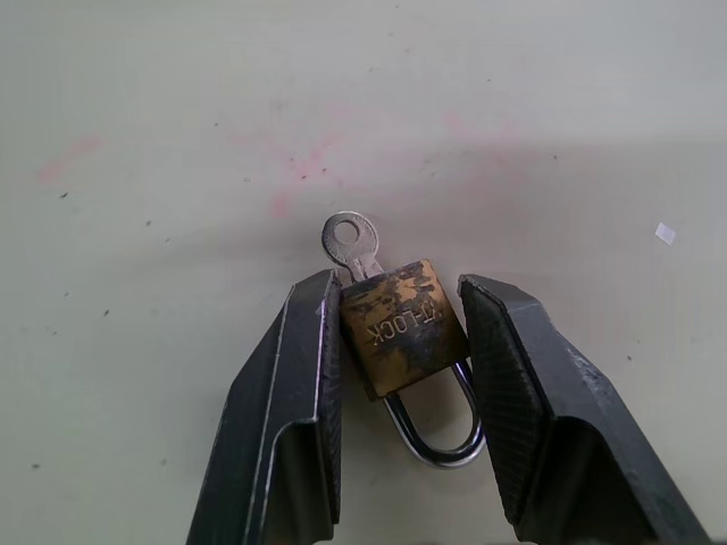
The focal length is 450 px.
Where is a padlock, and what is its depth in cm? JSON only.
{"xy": [404, 335], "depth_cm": 9.3}
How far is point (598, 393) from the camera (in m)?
0.061
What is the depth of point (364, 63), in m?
0.130
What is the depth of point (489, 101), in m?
0.131
